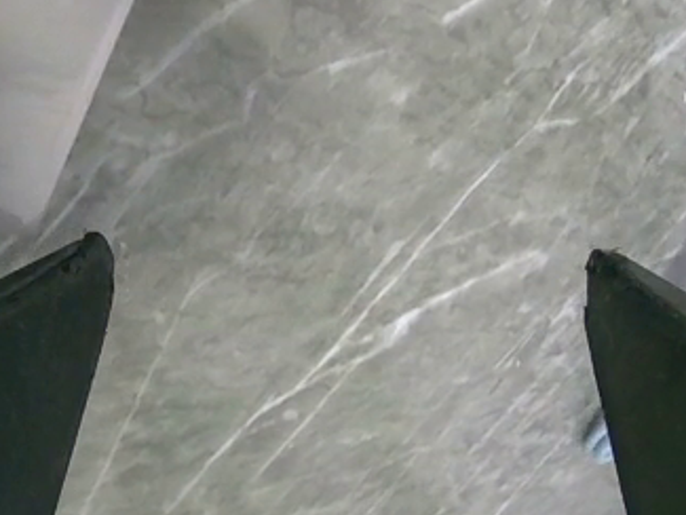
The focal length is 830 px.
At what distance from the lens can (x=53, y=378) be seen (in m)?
0.129

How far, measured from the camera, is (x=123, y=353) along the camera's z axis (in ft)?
0.792

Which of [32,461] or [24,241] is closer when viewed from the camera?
[32,461]

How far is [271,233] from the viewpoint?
25.3 centimetres

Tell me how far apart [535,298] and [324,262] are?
159 millimetres

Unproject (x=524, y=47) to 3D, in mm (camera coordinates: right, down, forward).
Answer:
(64, -73, 281)

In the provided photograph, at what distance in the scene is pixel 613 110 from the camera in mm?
348

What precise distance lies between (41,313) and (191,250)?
0.113 meters

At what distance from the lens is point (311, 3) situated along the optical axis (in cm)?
21.1

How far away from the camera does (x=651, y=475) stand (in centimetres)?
11.6

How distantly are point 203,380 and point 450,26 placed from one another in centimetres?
13.7

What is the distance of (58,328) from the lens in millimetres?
129

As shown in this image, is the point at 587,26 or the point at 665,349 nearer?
the point at 665,349

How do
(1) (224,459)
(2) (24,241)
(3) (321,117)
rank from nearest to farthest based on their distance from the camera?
(2) (24,241) → (3) (321,117) → (1) (224,459)

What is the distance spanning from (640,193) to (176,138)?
28.2 centimetres

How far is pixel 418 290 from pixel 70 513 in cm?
14.4

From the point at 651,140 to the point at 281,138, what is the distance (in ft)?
0.752

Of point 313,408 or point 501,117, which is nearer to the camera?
point 501,117

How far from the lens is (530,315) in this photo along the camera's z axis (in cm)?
40.7

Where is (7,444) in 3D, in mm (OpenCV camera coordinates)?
(-44, 25, 115)

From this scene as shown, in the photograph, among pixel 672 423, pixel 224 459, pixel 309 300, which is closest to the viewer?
pixel 672 423

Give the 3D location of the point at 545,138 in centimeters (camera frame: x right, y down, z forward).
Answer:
(8.1, -4.8, 32.4)

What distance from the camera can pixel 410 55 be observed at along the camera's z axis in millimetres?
247
